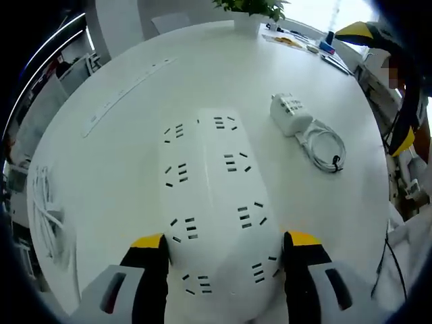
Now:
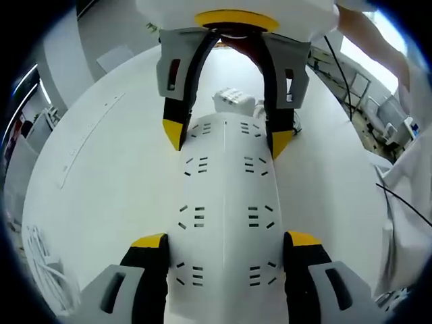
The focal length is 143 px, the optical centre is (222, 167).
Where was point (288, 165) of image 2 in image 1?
[319, 195]
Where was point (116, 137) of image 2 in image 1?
[156, 103]
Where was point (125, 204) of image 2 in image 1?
[149, 179]
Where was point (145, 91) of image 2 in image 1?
[198, 64]
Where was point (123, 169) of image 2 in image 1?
[157, 141]
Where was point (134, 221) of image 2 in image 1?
[154, 200]
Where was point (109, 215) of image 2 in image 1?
[128, 184]
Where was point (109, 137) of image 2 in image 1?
[148, 101]
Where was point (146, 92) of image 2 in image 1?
[199, 65]
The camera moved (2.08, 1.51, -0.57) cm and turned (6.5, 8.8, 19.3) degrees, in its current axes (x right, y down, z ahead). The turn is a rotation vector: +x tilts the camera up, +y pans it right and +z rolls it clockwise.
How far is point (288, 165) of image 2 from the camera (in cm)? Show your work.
Same point in image 1: (319, 195)
Lens distortion: too large to triangulate
Estimated depth ≈ 15.5 cm
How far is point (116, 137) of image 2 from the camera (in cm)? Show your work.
Same point in image 1: (156, 103)
Lens distortion: too large to triangulate
Estimated depth ≈ 19.0 cm
